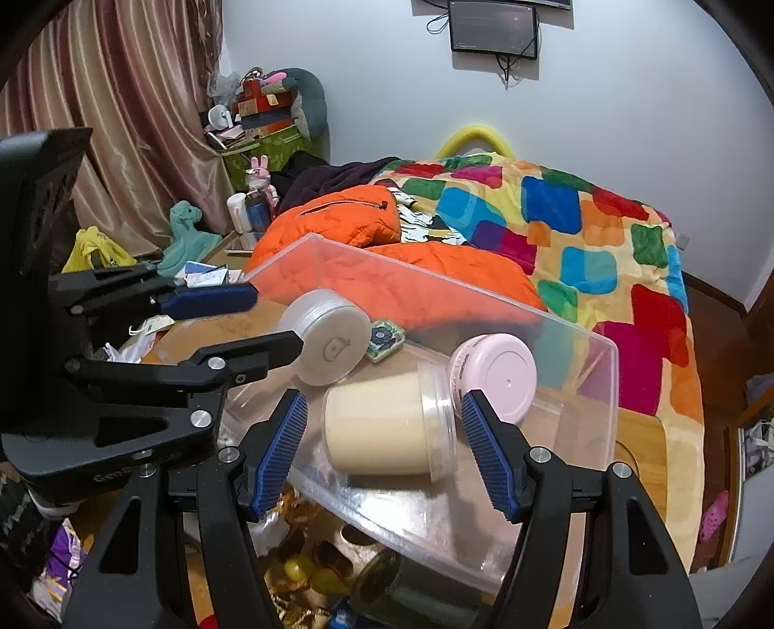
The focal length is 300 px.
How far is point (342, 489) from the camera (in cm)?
16.8
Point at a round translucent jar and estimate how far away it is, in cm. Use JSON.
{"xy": [328, 343], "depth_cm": 20.1}
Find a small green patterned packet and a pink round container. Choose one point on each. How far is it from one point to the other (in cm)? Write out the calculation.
Small green patterned packet: pixel (385, 338), depth ≈ 23.9 cm
Pink round container: pixel (494, 375), depth ≈ 16.8 cm
Offset across the image ≈ 6.7 cm
Depth offset = 23.9 - 16.8 = 7.1 cm
Total distance = √(offset across the image² + depth offset²) = √(6.7² + 7.1²) = 9.8 cm
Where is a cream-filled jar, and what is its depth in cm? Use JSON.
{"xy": [387, 430], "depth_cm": 14.0}
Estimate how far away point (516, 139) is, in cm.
117.9
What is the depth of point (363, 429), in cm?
14.2
